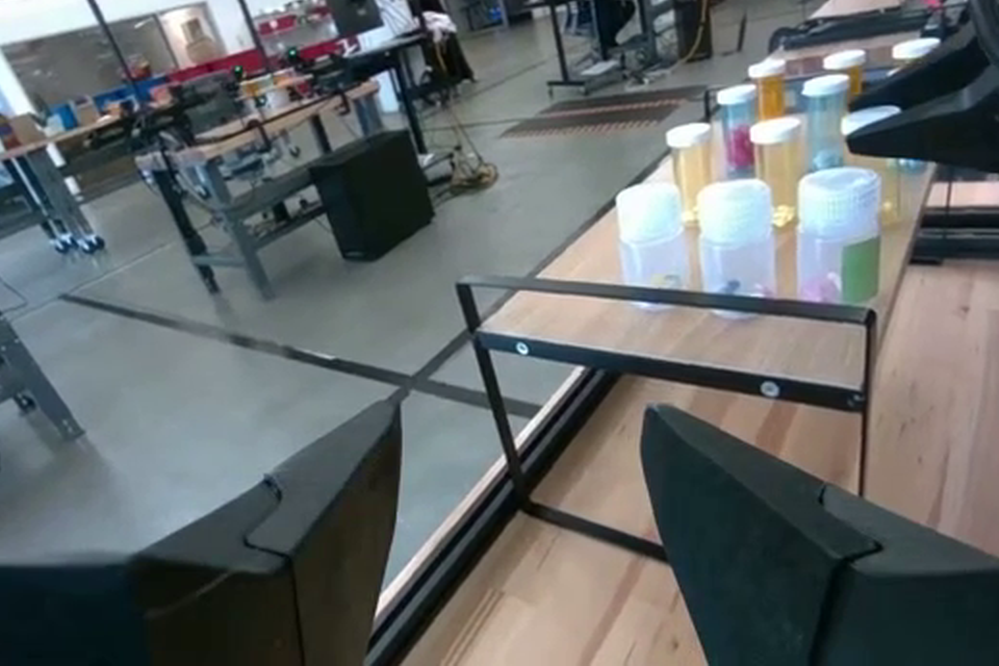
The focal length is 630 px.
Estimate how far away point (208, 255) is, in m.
3.588
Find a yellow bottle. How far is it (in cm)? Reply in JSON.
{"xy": [774, 133], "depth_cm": 34.9}
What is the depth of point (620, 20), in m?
4.910
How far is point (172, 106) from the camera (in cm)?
314.9
